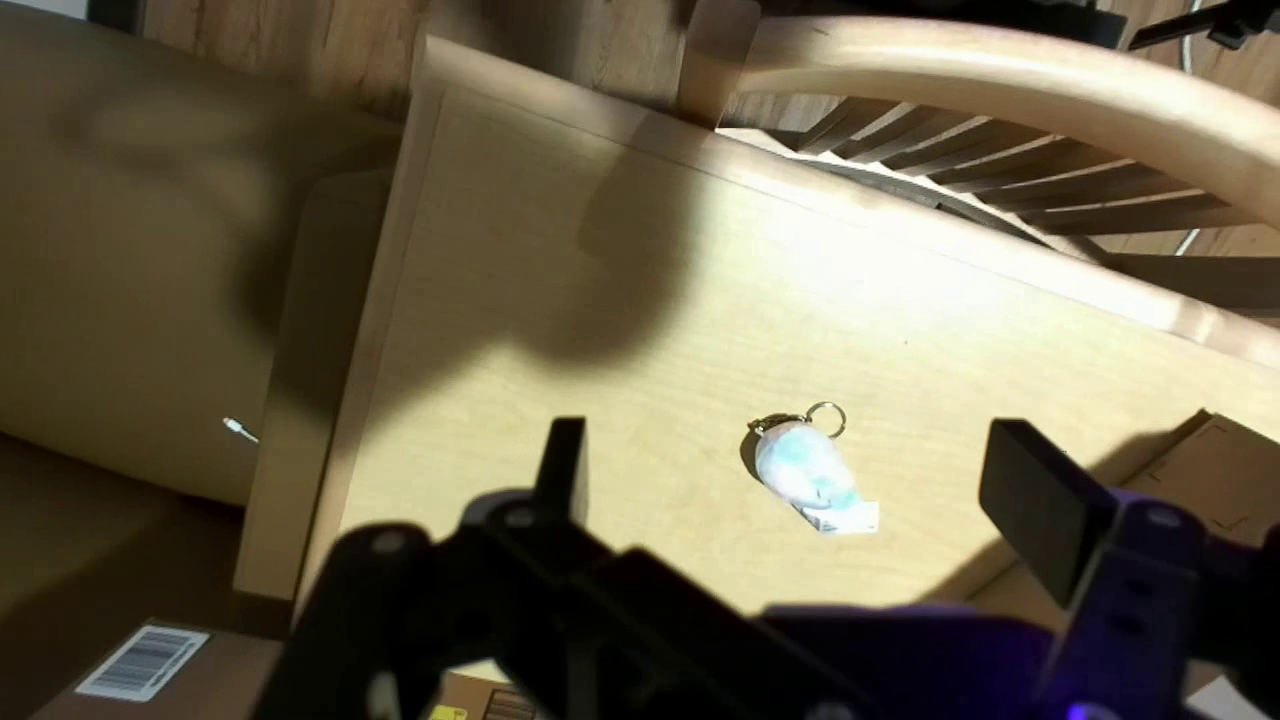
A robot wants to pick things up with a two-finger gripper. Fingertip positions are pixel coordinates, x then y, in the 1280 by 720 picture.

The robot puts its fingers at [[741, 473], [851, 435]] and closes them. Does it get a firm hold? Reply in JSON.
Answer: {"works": true}

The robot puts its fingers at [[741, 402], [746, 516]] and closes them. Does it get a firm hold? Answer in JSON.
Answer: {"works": false, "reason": "slips"}

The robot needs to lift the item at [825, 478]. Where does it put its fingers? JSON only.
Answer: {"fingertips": [[756, 490], [847, 438]]}

